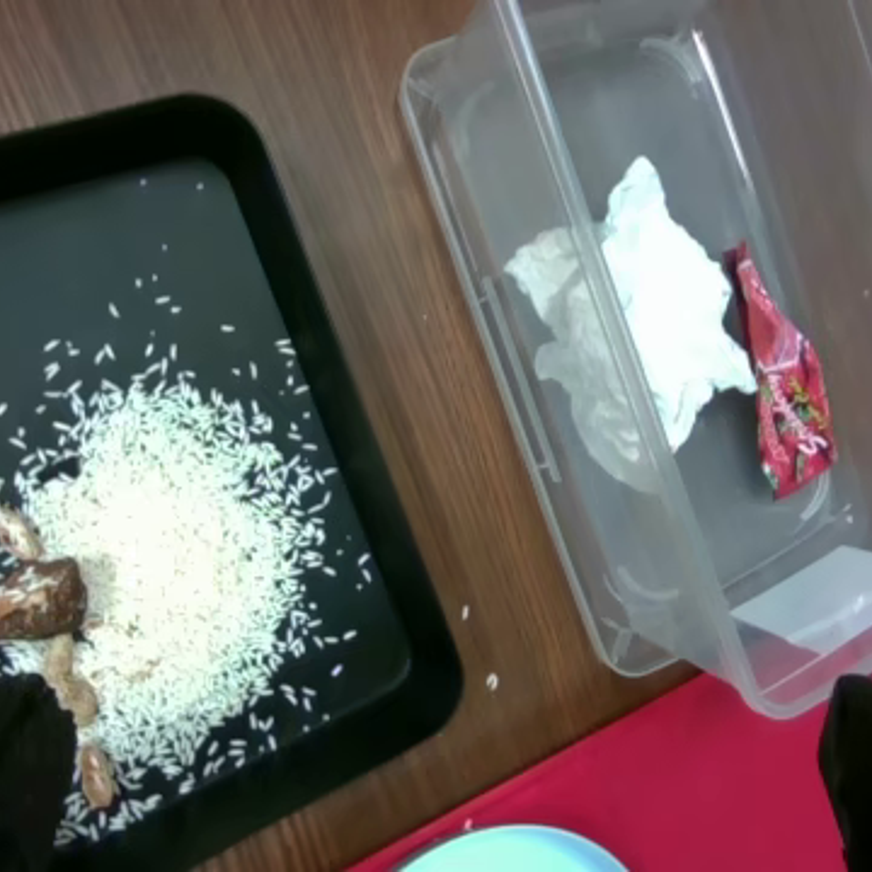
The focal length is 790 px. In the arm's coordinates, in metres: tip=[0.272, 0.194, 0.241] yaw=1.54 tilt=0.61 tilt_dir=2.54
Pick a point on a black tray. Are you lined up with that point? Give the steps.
Black tray: pixel (102, 202)
Going straight down, the gripper lands at: (233, 540)
Error right in the picture: about -0.055 m
Error up in the picture: about 0.138 m
Picture right, in the arm's axes = (cos(yaw), sin(yaw)) = (cos(1.54), sin(1.54)) = (0.031, 1.000)
Picture up, in the arm's axes = (-sin(yaw), cos(yaw)) = (-1.000, 0.031)
Move = error right * picture right + error up * picture up = -0.055 * (0.031, 1.000) + 0.138 * (-1.000, 0.031) = (-0.140, -0.051) m
Goal = tip + move = (0.272, 0.194) + (-0.140, -0.051) = (0.132, 0.143) m
Distance to move = sqrt((-0.140)^2 + (-0.051)^2) = 0.149 m
Lined up (within 0.02 m)? 0.149 >= 0.02, so no
